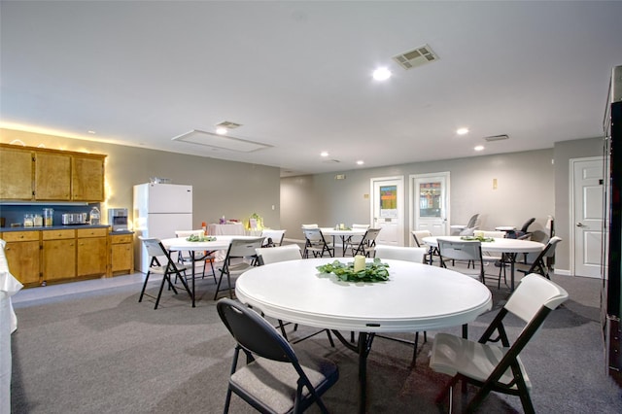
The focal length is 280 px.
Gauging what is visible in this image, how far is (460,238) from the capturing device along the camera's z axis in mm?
4043

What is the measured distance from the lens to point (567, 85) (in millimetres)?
2914

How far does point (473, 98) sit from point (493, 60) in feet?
2.86

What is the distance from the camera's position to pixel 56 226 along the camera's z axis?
462cm

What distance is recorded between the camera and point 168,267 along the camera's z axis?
3.46 m

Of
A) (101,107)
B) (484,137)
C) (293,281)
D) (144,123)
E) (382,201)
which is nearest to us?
(293,281)

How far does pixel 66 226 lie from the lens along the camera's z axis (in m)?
4.62

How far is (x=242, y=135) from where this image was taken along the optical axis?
16.1ft

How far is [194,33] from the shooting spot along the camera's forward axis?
81.9 inches

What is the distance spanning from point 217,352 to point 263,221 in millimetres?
5851

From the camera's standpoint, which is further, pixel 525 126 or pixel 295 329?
pixel 525 126

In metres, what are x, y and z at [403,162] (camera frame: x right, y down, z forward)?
(2.53, -1.21, 7.75)

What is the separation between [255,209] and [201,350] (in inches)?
225

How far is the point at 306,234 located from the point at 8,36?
15.3 ft

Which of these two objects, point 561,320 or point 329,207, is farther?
point 329,207

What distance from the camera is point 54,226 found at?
462 cm

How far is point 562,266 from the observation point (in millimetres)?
5207

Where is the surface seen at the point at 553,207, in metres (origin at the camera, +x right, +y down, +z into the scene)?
(4.99, 0.01, 5.85)

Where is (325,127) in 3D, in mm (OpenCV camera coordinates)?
(220, -1236, 4434)

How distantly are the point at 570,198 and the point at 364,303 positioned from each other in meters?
5.86

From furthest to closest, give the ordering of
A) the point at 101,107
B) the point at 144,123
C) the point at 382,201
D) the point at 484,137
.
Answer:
the point at 382,201 → the point at 484,137 → the point at 144,123 → the point at 101,107

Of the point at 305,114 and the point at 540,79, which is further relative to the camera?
the point at 305,114

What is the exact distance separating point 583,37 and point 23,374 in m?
4.74
